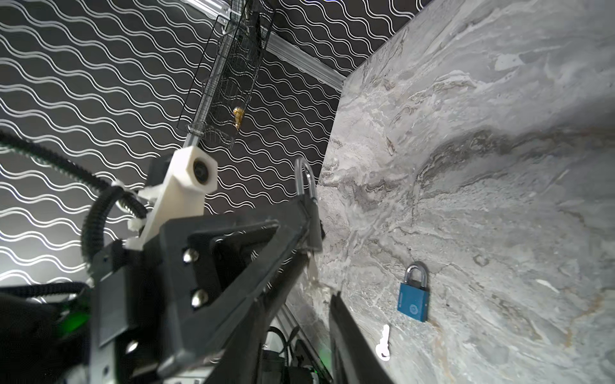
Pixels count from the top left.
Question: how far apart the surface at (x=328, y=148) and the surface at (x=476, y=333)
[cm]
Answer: 54.2 centimeters

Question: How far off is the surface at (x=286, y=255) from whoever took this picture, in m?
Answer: 0.107 meters

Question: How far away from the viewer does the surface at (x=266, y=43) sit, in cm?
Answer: 65.1 centimeters

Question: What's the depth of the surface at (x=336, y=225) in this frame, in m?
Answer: 0.515 meters

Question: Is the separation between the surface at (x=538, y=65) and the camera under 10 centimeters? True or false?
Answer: false

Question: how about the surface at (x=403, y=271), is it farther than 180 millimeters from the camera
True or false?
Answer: true

